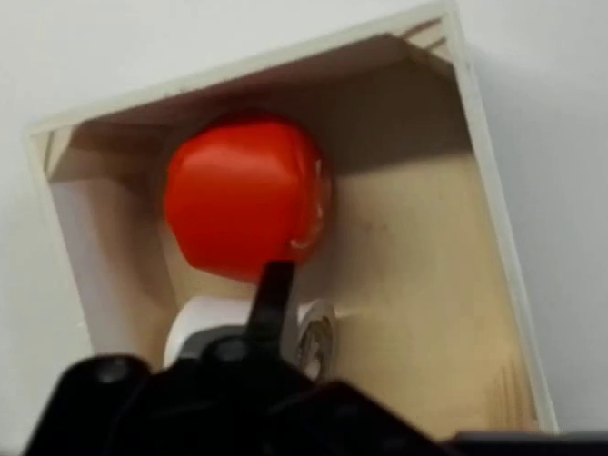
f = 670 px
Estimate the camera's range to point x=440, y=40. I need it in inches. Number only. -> 6.7
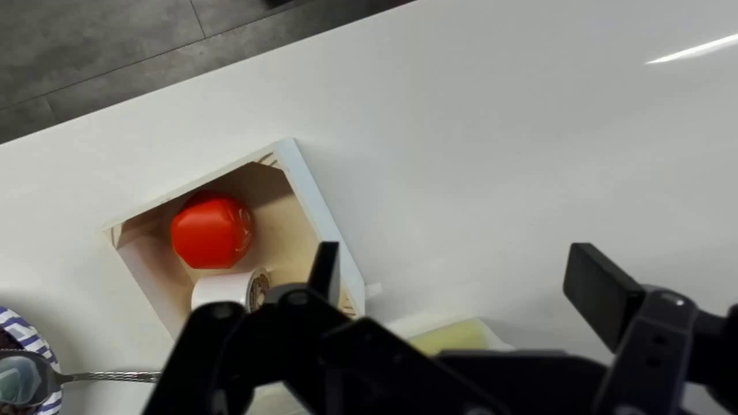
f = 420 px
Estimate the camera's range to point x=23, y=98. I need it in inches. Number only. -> 44.5
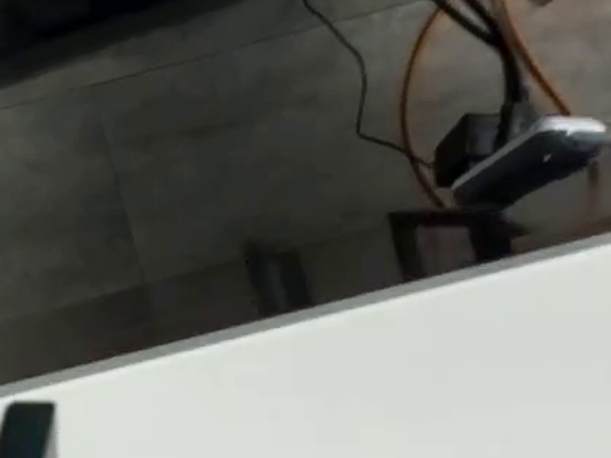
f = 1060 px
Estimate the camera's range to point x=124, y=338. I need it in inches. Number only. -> 50.1
